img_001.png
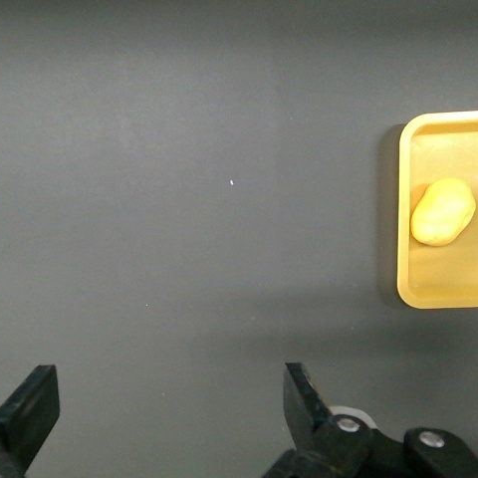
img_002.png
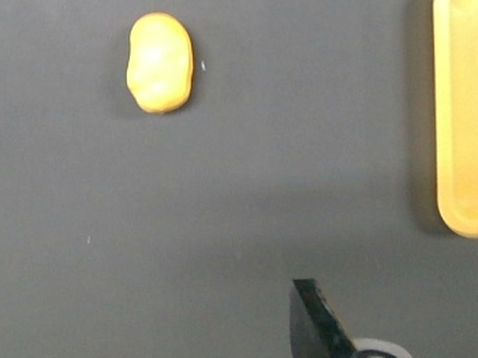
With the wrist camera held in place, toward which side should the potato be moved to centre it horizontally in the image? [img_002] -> Right.
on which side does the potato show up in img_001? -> Right.
